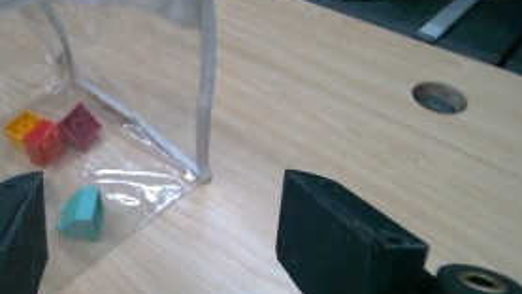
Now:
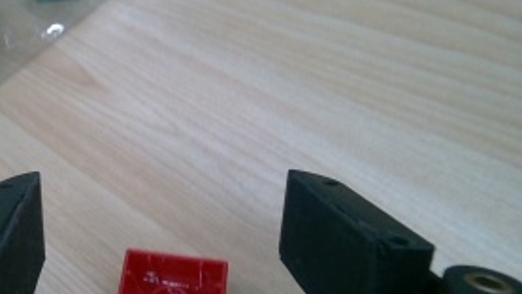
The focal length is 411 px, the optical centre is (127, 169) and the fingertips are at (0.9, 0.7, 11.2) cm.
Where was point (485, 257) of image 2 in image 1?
out of view
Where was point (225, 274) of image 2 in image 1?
out of view
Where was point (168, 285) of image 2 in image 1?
out of view
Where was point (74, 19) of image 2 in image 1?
[89, 261]
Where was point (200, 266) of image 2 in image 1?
out of view
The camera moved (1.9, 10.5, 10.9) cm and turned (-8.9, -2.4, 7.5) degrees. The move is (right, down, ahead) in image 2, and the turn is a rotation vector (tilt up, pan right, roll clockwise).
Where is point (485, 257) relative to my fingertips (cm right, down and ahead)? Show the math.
Match in image 1: out of view, so can't triangulate
Depth by eye ≈ 13.2 cm
Right of the camera = (x − centre x) × depth / focal length = (485 − 127) × 13.2 / 411 = 11.5 cm
Down from the camera = (y − centre y) × depth / focal length = (257 − 169) × 13.2 / 411 = 2.8 cm
From the fingertips = (right, down, depth) − fingertips = (11.5, 2.8, 13.2) − (0.9, 0.7, 11.2) = (10.6, 2.1, 2.0) cm
Would the fingertips close on that exact spot? no
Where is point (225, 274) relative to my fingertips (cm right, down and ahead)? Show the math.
Match in image 1: out of view, so can't triangulate
Depth by eye ≈ 12.3 cm
Right of the camera = (x − centre x) × depth / focal length = (225 − 127) × 12.3 / 411 = 2.9 cm
Down from the camera = (y − centre y) × depth / focal length = (274 − 169) × 12.3 / 411 = 3.1 cm
From the fingertips = (right, down, depth) − fingertips = (2.9, 3.1, 12.3) − (0.9, 0.7, 11.2) = (2.0, 2.4, 1.1) cm
Would the fingertips close on that exact spot? no
